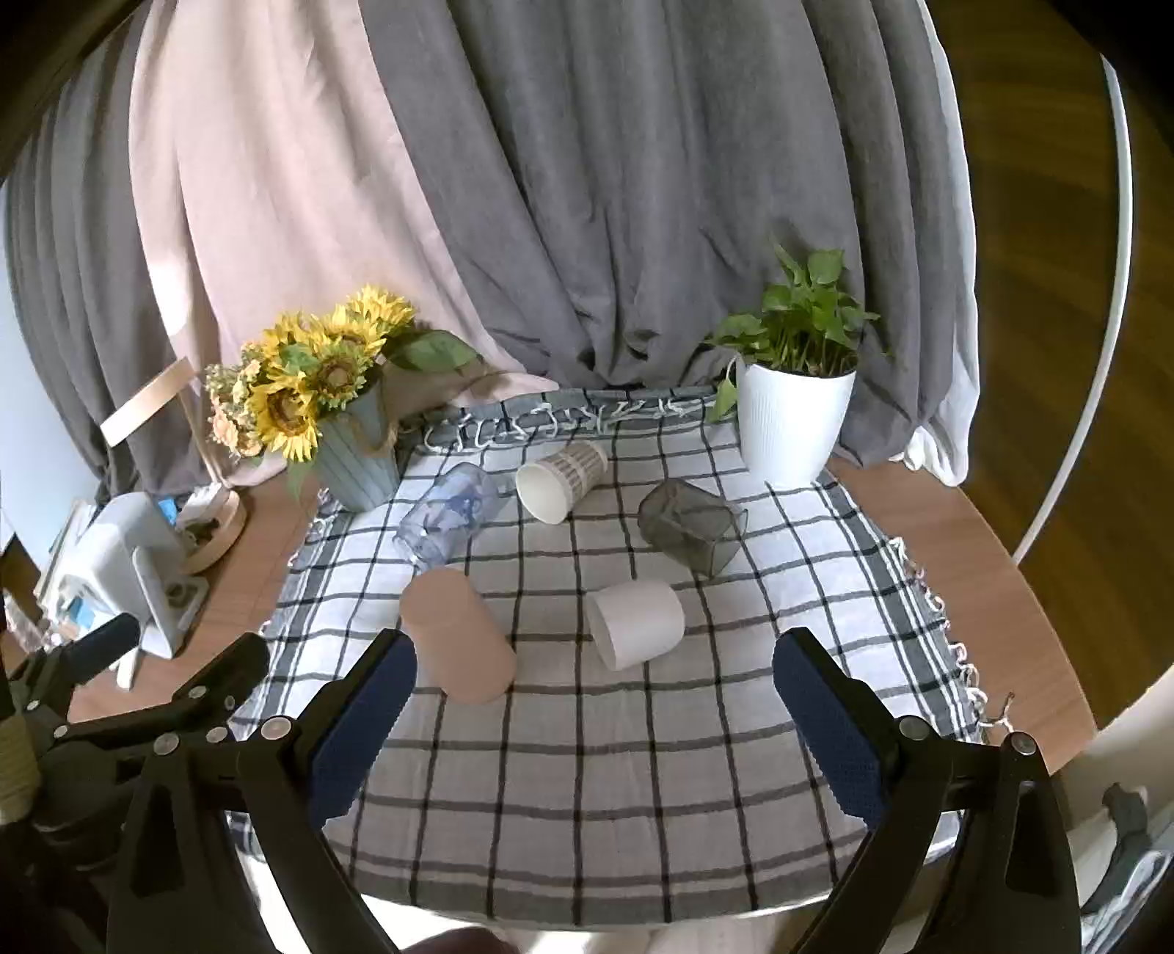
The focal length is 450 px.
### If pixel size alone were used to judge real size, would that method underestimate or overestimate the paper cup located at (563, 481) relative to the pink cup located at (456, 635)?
underestimate

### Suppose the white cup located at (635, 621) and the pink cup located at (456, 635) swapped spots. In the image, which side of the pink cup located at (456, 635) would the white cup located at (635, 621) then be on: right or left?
left

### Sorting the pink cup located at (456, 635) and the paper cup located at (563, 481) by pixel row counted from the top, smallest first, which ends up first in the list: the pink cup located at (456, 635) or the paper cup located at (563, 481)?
the paper cup

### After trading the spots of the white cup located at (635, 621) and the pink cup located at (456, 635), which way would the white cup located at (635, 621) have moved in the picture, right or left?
left

